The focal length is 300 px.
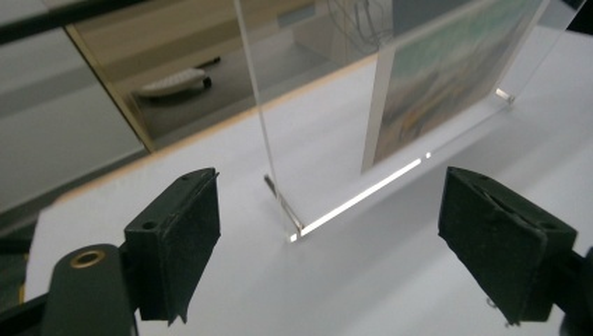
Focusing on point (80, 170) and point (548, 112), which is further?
point (80, 170)

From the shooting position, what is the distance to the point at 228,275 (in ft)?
0.897

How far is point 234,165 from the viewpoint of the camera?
1.241 feet

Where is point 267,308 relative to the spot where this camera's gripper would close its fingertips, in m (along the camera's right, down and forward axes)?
(-0.033, 0.107, 0.133)

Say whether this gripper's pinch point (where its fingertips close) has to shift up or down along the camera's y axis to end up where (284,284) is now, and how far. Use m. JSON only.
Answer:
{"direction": "down", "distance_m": 0.092}

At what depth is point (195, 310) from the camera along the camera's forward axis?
0.256 meters

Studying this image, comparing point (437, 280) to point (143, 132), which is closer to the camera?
point (437, 280)

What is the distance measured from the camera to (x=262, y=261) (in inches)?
10.94

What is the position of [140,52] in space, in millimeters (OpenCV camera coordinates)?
(-625, -463, 1206)

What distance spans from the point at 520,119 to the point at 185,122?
1540mm

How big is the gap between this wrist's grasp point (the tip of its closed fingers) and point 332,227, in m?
0.187

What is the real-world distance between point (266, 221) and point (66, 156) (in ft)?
4.254

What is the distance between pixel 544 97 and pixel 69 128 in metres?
1.444

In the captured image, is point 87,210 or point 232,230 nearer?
point 232,230

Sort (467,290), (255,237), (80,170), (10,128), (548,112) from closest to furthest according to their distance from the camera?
(467,290)
(255,237)
(548,112)
(10,128)
(80,170)

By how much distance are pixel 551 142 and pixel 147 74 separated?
1.350 m

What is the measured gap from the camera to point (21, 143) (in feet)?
3.649

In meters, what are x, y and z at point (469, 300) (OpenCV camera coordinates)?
(0.130, 0.099, 0.227)

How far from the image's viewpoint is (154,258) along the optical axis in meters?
0.064

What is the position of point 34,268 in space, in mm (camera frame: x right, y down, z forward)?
(-273, 104, 313)

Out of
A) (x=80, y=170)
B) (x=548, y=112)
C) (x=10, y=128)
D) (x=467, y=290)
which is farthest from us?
(x=80, y=170)

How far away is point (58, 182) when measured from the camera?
1.266m

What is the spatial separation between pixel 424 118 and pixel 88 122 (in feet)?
4.370

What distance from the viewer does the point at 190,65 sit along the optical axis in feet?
4.418

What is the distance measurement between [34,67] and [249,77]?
1.057 m

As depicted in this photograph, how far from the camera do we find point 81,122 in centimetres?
119.4

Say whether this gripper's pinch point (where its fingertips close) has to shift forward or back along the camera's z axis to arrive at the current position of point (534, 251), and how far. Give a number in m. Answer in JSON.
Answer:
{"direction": "back", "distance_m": 0.050}
